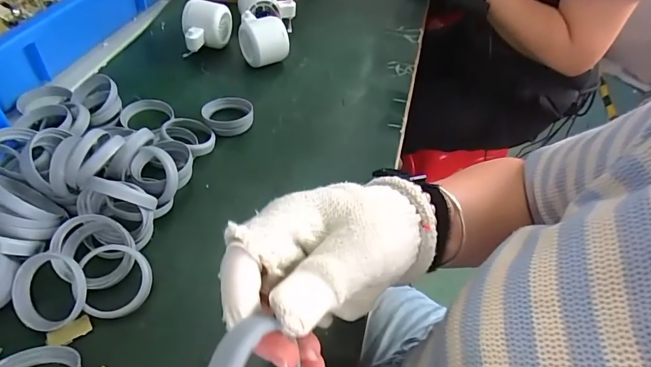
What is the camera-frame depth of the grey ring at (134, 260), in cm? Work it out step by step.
Edge pixels: (115, 244), (115, 318)
Real size across the view ≈ 6.1 cm
Size in pixels = 318 - 244 = 74 px
Focal length ≈ 400 px
Distance from the camera = focal length · real size / size in pixels = 400 · 6.1 / 74 = 33.0 cm
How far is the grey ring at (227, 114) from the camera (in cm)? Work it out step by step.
Edge pixels: (200, 114), (254, 114)
Real size across the view ≈ 6.3 cm
Size in pixels = 254 - 200 = 54 px
Distance from the camera = focal length · real size / size in pixels = 400 · 6.3 / 54 = 46.7 cm
